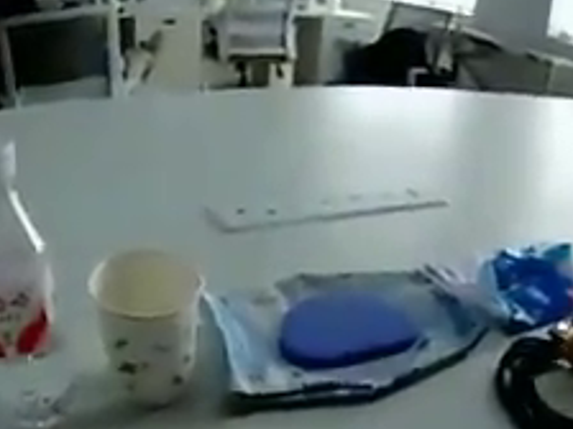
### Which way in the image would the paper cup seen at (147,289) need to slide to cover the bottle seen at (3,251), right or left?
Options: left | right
left

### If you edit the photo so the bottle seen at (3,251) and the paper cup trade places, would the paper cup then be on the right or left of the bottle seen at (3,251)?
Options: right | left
left

